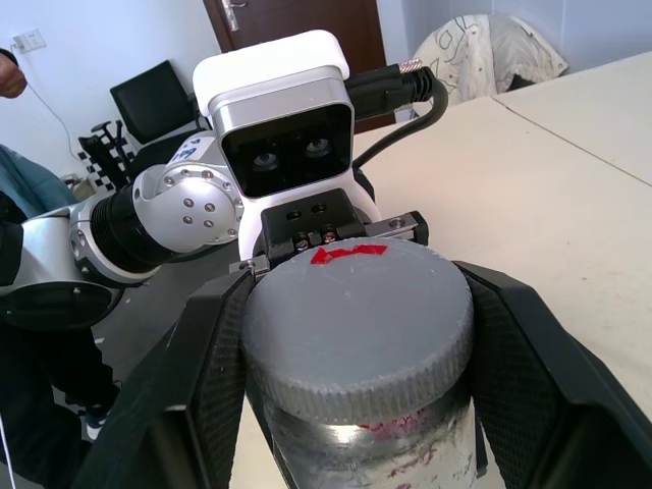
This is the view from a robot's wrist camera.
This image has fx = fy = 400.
**open gripper how much for the ribbed grey lid? Answer in cm.**
approx. 4.6 cm

**From where this photo was taken, how far away is the ribbed grey lid? Answer in cm.**
approx. 7.6 cm

